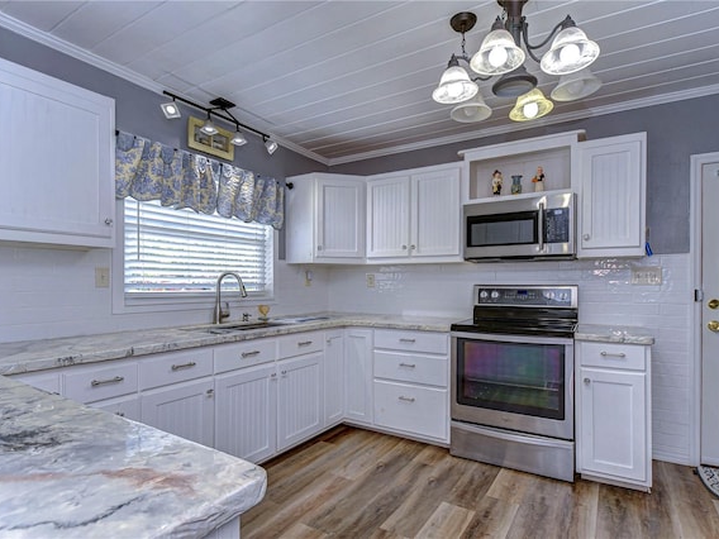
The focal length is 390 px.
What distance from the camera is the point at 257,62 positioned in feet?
7.72

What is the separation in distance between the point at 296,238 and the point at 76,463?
2.95 meters

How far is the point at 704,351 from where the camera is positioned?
2.50 metres

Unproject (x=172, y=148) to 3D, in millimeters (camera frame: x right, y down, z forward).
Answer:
(-1244, -810, 2699)

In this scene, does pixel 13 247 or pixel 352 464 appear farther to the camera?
pixel 352 464

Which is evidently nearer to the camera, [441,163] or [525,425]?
[525,425]

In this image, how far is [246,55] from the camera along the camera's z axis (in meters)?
2.28

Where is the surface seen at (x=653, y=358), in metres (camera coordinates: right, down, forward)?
(2.03, 0.61, 2.64)

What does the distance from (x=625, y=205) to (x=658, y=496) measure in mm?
1725

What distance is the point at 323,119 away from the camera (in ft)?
10.3

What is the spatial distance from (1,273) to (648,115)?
4.01 metres

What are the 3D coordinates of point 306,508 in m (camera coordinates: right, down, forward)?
(-0.28, 1.27, 2.12)

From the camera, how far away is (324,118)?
3122 mm

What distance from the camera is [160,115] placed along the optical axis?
2.66m

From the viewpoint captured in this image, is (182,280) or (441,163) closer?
(182,280)

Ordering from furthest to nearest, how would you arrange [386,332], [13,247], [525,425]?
1. [386,332]
2. [525,425]
3. [13,247]

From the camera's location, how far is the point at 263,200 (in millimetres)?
3368

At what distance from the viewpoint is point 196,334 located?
236 cm

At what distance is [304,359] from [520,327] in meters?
1.51

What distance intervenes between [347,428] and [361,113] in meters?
2.50

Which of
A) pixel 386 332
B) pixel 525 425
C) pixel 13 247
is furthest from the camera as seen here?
pixel 386 332

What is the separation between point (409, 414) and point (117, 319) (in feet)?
6.72

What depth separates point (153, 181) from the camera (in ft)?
8.37
